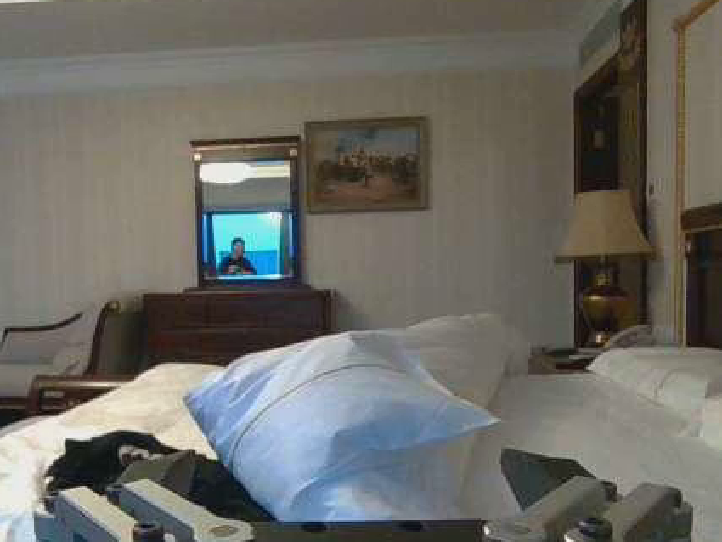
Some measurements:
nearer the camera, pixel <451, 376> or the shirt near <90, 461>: the shirt near <90, 461>
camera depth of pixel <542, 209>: 4.33 metres
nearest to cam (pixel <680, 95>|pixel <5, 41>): pixel <680, 95>
